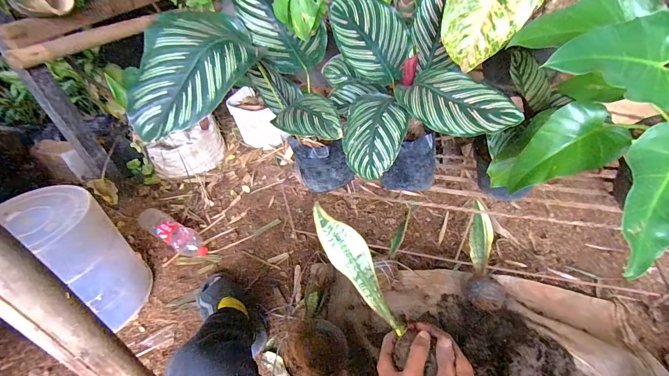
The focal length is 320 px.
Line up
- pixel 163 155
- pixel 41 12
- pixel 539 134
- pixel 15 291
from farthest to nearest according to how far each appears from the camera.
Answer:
1. pixel 163 155
2. pixel 41 12
3. pixel 539 134
4. pixel 15 291

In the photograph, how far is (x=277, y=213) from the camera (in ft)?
4.003

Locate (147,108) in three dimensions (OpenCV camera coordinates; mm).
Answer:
(-307, -131, 521)

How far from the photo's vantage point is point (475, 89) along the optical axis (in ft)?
1.850

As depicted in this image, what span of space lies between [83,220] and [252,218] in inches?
20.91

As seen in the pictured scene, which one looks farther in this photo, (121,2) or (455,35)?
(121,2)

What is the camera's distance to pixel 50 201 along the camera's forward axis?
79.5 cm

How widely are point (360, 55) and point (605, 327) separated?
0.905m

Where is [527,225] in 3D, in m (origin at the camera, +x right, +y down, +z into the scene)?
(0.652, 0.127, 1.071)

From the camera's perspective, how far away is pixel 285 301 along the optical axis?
927mm

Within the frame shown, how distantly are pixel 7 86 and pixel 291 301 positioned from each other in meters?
1.797

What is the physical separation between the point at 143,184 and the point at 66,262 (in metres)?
0.679

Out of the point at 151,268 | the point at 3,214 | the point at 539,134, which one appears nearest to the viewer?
the point at 539,134

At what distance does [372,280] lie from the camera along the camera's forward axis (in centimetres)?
50.3

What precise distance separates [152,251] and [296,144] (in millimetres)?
744

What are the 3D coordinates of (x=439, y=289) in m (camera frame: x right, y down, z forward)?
(0.300, 0.289, 0.902)

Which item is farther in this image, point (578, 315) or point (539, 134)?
point (578, 315)

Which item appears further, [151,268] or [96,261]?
[151,268]

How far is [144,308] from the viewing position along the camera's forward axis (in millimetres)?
961

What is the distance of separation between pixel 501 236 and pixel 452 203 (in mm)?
217

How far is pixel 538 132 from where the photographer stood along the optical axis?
0.534 m

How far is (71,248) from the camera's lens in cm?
75.5

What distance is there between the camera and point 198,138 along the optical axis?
4.461ft
